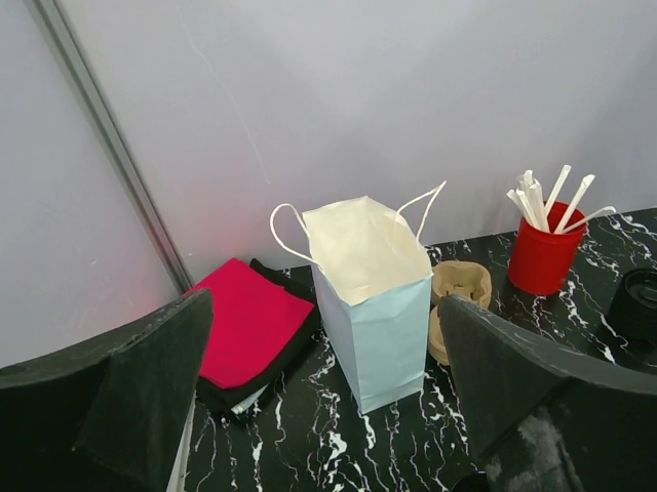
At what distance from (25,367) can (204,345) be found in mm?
72

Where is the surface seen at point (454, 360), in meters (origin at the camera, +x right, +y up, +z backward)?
(0.041, -0.037, -0.133)

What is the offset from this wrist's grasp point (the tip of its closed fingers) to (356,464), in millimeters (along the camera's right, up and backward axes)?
(42, -301, -441)

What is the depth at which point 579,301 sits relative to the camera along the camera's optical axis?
0.764m

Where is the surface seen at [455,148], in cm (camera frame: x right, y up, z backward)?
(24.2, 19.7, -77.1)

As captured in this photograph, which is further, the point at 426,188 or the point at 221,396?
the point at 426,188

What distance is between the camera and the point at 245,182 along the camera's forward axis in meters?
0.761

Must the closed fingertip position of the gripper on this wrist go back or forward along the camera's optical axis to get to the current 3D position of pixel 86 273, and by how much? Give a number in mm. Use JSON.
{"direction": "forward", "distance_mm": 402}

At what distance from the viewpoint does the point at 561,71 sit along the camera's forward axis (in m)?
0.696

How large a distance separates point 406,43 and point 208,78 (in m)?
0.318

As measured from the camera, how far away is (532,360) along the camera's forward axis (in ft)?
0.277

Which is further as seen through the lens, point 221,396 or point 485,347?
point 221,396

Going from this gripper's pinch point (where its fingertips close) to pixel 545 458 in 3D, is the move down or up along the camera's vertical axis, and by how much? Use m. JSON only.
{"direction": "down", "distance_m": 0.022}

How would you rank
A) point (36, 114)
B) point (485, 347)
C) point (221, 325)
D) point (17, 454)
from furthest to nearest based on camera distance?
point (221, 325) > point (36, 114) > point (485, 347) > point (17, 454)

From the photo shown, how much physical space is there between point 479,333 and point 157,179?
0.733 meters

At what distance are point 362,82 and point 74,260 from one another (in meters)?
0.511

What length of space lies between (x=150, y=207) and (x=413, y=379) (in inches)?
22.14

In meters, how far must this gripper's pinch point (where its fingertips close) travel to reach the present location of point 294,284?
0.692

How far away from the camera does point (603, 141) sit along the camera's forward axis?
0.806m

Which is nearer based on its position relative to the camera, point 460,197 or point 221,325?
point 221,325

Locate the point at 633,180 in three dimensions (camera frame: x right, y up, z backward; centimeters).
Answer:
(68.1, 15.5, -88.6)

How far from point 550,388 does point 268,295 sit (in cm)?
74.6

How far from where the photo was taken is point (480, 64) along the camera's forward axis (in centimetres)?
67.0

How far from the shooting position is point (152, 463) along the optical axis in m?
0.101

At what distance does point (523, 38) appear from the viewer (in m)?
0.651

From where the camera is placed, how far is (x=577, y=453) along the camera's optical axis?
0.225 ft

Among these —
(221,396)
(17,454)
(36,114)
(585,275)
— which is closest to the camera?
(17,454)
